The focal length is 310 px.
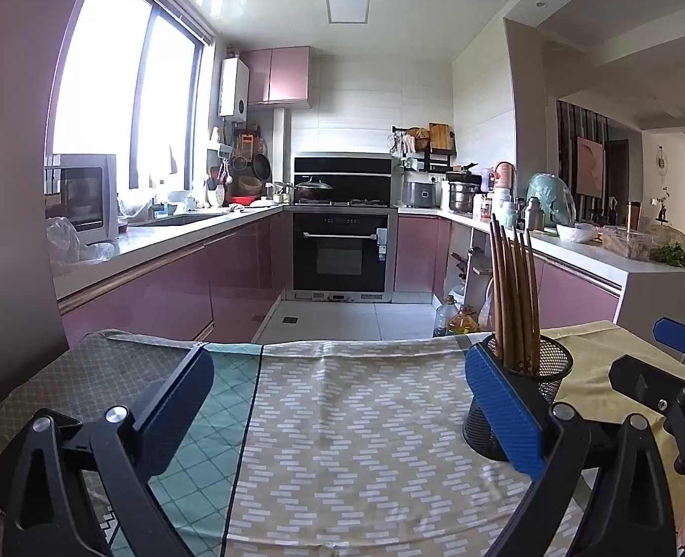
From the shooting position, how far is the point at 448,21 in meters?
1.635

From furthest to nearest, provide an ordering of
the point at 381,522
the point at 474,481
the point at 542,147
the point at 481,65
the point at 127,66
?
the point at 481,65
the point at 542,147
the point at 127,66
the point at 474,481
the point at 381,522

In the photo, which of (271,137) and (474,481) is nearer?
(474,481)

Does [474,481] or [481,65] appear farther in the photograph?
[481,65]

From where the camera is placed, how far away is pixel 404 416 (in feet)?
0.989

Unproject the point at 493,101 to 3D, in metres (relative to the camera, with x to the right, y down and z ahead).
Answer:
(1.086, -1.236, 1.768)

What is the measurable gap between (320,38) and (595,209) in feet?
11.843

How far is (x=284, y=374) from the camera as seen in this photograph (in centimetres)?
36.2

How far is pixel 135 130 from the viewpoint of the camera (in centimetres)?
133.9

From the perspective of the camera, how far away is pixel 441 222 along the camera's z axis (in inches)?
92.79

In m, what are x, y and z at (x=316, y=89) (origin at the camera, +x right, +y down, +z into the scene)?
(-0.244, -1.803, 2.603)

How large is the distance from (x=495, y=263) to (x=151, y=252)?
2.609 feet

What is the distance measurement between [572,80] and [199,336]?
12.669ft

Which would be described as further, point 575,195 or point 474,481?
point 575,195

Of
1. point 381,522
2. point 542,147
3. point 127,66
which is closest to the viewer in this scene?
point 381,522

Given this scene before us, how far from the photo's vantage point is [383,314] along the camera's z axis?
7.845ft

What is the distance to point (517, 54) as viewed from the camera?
55.37 inches

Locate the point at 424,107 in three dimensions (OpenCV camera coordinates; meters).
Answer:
(0.810, -1.647, 2.636)

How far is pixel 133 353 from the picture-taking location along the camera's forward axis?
0.351 meters

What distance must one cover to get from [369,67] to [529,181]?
1921 mm

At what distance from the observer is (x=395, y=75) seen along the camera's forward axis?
2547 millimetres

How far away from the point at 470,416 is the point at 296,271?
233.9 cm

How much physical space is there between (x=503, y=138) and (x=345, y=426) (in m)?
2.099
